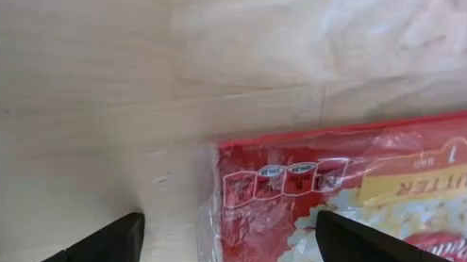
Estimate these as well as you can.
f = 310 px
- required lateral move for the packet seen at (348, 192): right
